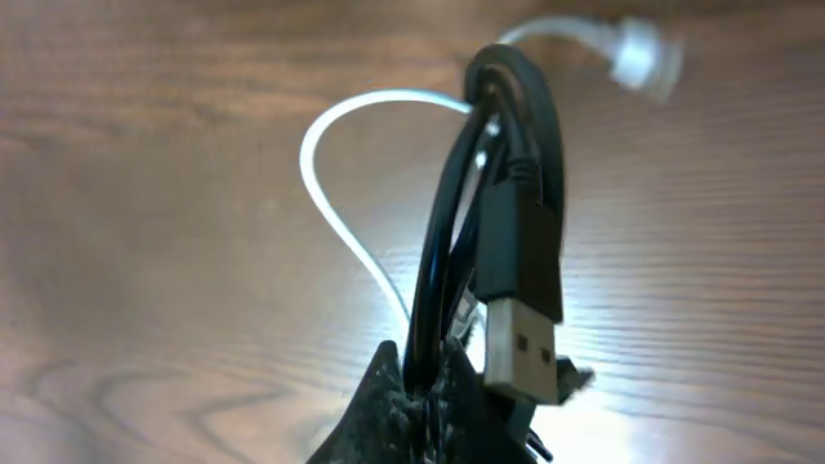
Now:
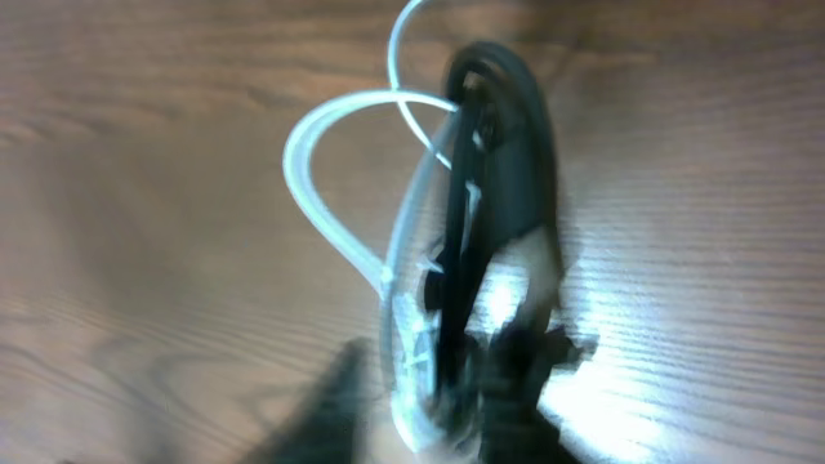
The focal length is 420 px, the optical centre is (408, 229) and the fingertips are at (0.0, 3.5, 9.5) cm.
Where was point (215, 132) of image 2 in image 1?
[161, 148]
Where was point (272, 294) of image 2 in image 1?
[220, 307]
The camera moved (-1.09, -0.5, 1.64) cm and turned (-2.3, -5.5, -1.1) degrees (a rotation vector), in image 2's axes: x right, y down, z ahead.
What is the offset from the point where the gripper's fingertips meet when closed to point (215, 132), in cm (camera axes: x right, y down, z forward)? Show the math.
Same point in image 1: (161, 148)
Lens distortion: small
With the camera's turn undone = (161, 148) rotated by (2.3, 5.5, 1.1) degrees = (212, 131)
Shift in x = 212 - 215 = -3 px, too small to triangulate
Depth: about 26.9 cm
Right of the camera = (x - centre x) * depth / focal length = (215 - 408) * 26.9 / 420 = -12.4 cm
Down from the camera = (y - centre y) * depth / focal length = (132 - 229) * 26.9 / 420 = -6.2 cm
Offset = (right, down, depth) - fingertips = (-12.4, -6.2, 26.9) - (0.0, 3.5, 9.5) = (-12.4, -9.7, 17.4) cm
Between the fingers? no
